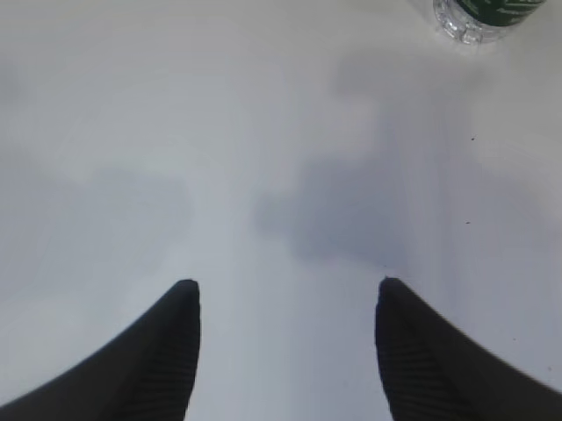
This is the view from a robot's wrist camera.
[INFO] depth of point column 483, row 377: 2.9 in
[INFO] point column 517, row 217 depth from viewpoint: 11.2 in
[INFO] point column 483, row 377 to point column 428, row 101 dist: 9.7 in
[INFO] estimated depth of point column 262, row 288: 10.3 in
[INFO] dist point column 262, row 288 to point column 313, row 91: 5.1 in
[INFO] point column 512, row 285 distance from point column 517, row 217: 1.8 in
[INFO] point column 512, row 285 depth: 10.9 in
